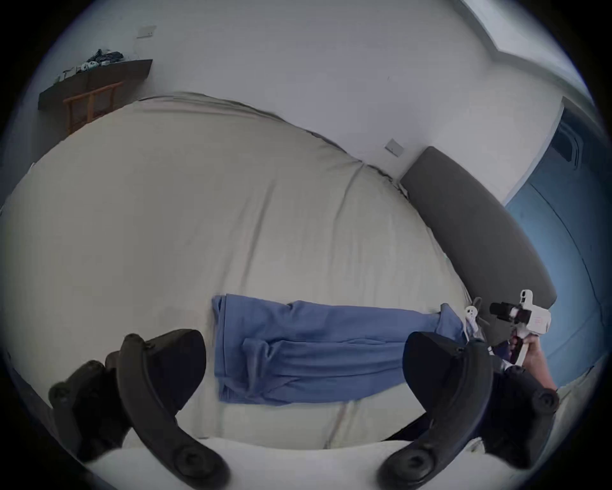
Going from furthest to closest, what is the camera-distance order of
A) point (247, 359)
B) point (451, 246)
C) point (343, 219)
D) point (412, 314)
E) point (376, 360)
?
point (451, 246)
point (343, 219)
point (412, 314)
point (376, 360)
point (247, 359)

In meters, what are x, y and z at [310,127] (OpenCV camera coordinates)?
(0.029, -0.836, 1.106)

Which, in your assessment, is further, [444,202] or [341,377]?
[444,202]

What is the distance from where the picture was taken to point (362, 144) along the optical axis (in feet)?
4.017

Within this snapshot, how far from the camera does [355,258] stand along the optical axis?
1.359 ft

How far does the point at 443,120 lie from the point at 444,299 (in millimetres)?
1493

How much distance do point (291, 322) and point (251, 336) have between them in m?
0.059

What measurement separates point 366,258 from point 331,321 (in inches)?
8.68

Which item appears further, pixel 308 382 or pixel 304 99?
pixel 304 99

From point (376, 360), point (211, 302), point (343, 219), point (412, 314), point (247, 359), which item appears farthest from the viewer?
point (343, 219)

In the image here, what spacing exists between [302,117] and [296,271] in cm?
118.5

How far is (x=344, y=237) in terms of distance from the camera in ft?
1.457

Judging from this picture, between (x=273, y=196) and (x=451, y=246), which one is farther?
(x=451, y=246)

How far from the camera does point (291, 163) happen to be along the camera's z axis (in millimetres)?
592

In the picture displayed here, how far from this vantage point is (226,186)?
0.353 metres

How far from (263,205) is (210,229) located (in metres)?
0.136

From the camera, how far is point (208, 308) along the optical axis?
7.80 inches

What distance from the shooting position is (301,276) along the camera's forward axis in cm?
30.4

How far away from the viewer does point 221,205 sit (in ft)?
1.027

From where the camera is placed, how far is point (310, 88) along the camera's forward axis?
891mm

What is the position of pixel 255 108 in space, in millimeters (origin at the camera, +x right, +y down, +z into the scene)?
(-338, -907, 951)

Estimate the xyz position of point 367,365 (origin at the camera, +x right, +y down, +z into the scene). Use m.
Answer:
(0.097, 0.190, 0.237)

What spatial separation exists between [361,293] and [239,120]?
86.7 cm
